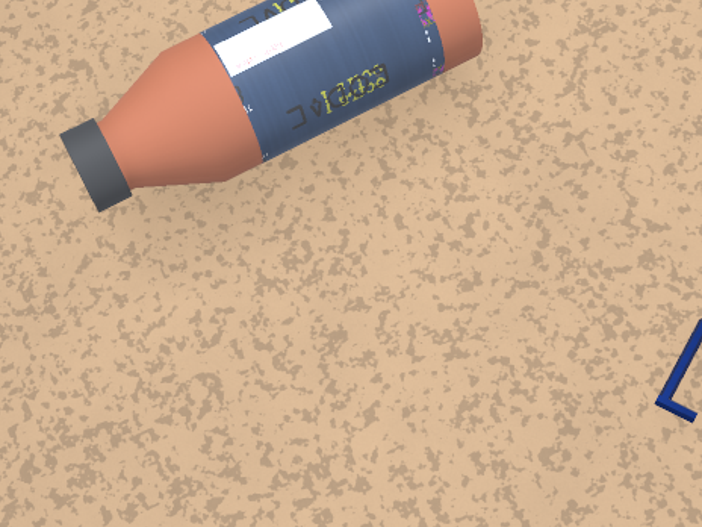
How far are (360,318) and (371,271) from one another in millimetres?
18

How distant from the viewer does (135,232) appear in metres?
0.506

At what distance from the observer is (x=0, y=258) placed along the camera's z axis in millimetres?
505

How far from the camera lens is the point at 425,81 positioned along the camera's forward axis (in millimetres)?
505

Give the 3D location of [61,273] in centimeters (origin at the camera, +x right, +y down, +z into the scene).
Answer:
(-10.2, 0.3, 50.1)

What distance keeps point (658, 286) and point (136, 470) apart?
0.604ft

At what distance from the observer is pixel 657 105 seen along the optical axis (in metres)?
0.514

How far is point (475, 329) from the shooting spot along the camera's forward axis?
1.583 feet

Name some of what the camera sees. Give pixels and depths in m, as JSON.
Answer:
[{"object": "bottle", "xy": [283, 71], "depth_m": 0.475}, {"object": "hex key", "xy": [680, 373], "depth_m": 0.468}]

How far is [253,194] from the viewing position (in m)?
0.509

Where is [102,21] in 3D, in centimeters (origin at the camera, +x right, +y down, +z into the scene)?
(-9.5, -9.2, 54.5)

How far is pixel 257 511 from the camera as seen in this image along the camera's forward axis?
0.461 meters

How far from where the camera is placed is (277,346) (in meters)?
0.484
